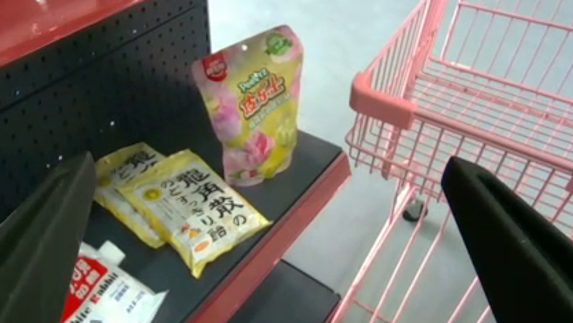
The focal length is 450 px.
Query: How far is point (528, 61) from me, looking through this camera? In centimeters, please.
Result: 203.8 cm.
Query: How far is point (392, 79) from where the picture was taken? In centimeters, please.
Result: 64.7 cm.
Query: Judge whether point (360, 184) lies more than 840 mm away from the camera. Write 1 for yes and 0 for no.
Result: 1
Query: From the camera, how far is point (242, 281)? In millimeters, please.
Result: 570 mm.
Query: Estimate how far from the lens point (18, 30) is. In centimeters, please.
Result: 20.1 cm.
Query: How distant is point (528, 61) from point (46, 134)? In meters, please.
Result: 2.005 m.
